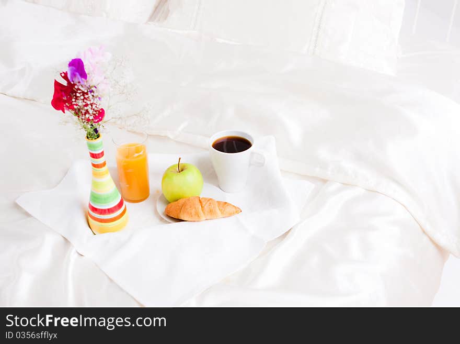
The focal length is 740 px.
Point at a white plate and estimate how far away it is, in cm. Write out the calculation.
Location: (204, 193)
Opposite edges: (157, 210), (222, 191)
Apparent size = sqrt((222 - 157)**2 + (210 - 191)**2) = 68 px
True size ~ 12.4 cm
Distance from the camera = focal length * true size / apparent size = 740 * 12.4 / 68 = 134.9 cm
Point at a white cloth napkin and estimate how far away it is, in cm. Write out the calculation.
Location: (182, 243)
Opposite edges: (21, 206), (297, 220)
Apparent size = sqrt((297 - 21)**2 + (220 - 206)**2) = 276 px
True size ~ 46.2 cm
Distance from the camera = focal length * true size / apparent size = 740 * 46.2 / 276 = 123.9 cm
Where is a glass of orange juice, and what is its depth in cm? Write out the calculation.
Location: (133, 166)
Opposite edges: (129, 132), (136, 202)
Apparent size = sqrt((136 - 129)**2 + (202 - 132)**2) = 70 px
True size ~ 12.2 cm
Distance from the camera = focal length * true size / apparent size = 740 * 12.2 / 70 = 129.0 cm
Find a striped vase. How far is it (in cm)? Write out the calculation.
Location: (104, 195)
Opposite edges: (95, 139), (110, 231)
Apparent size = sqrt((110 - 95)**2 + (231 - 139)**2) = 93 px
True size ~ 15.4 cm
Distance from the camera = focal length * true size / apparent size = 740 * 15.4 / 93 = 122.5 cm
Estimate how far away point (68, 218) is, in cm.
126.8
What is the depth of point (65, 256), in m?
1.217
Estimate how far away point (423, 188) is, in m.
1.431
